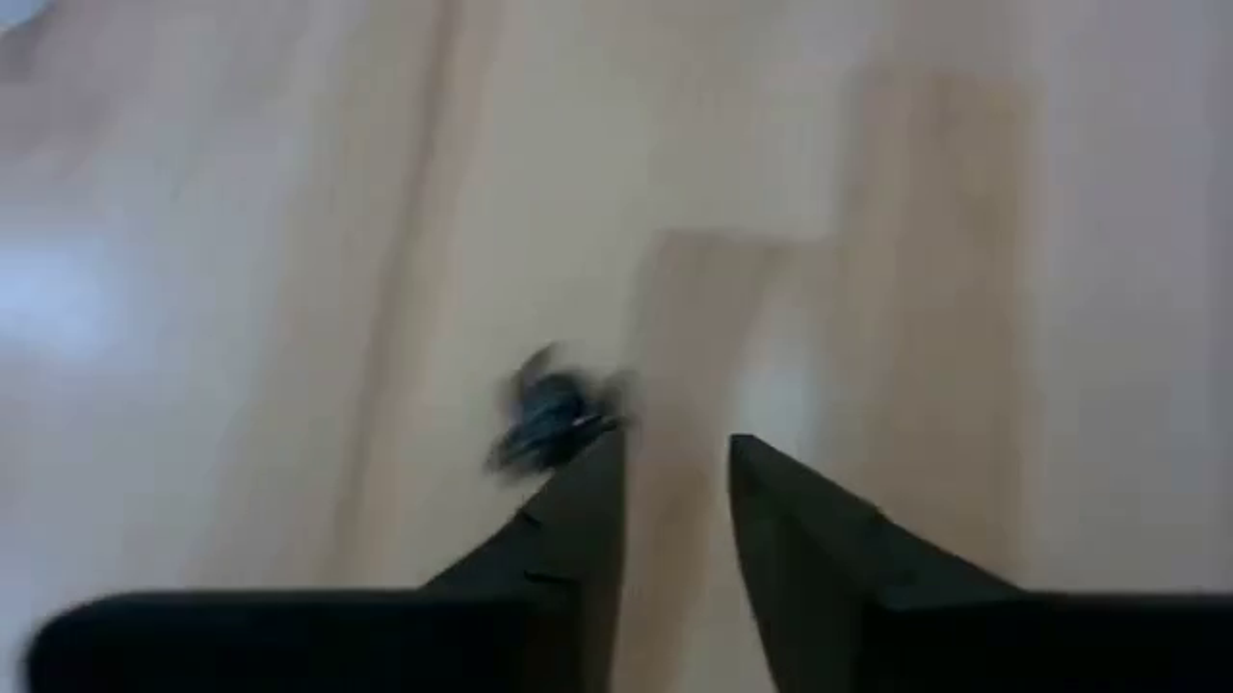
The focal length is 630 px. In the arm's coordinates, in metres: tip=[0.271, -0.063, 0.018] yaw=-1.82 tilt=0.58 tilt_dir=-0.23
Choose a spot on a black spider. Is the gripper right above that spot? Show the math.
Black spider: pixel (563, 407)
Where the gripper would land: (670, 468)
Error right in the picture ~ -0.023 m
Error up in the picture ~ 0.014 m
Picture right, in the arm's axes = (cos(yaw), sin(yaw)) = (cos(-1.82), sin(-1.82)) = (-0.247, -0.969)
Picture up, in the arm's axes = (-sin(yaw), cos(yaw)) = (0.969, -0.247)
Move = error right * picture right + error up * picture up = -0.023 * (-0.247, -0.969) + 0.014 * (0.969, -0.247) = (0.019, 0.019) m
Goal = tip + move = (0.271, -0.063) + (0.019, 0.019) = (0.290, -0.044) m
Length of the move = sqrt(0.019**2 + 0.019**2) = 0.027 m
Lined up (within 0.02 m)? 0.027 >= 0.02, so no
